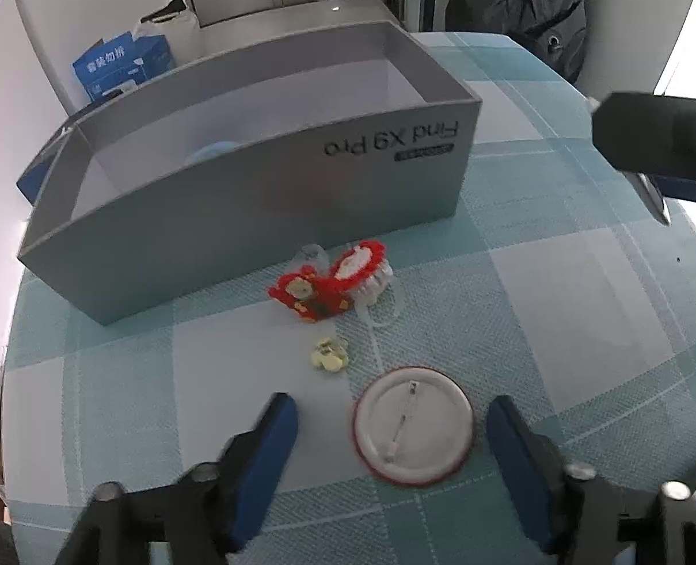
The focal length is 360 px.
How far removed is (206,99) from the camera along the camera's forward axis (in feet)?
0.54

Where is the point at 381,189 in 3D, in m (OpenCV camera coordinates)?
(0.012, -0.035, 0.130)

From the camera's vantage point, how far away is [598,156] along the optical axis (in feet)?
0.57

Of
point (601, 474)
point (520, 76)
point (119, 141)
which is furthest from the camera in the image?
point (520, 76)

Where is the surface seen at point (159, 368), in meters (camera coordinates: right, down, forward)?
(-0.081, 0.034, 0.132)

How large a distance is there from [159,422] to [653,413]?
20.3 cm

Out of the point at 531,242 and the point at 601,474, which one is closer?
the point at 601,474

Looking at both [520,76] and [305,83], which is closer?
[305,83]

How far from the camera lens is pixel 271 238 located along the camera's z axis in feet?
0.45

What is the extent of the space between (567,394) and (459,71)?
0.24 m

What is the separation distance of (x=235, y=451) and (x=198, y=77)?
0.572 ft

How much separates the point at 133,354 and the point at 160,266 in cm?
4.4

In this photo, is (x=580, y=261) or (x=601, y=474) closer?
(x=601, y=474)

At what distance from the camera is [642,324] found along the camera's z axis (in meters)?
0.12

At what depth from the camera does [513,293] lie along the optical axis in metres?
0.13

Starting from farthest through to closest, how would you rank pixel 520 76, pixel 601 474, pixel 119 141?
pixel 520 76 > pixel 119 141 > pixel 601 474

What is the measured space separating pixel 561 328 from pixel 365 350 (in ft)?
0.26

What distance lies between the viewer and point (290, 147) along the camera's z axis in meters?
0.10

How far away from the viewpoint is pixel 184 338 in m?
0.14

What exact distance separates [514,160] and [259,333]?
0.16 metres

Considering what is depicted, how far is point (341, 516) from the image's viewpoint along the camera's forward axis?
0.325 feet

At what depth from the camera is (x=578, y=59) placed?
349 mm

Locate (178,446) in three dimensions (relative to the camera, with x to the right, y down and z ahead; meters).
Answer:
(-0.068, 0.060, 0.115)
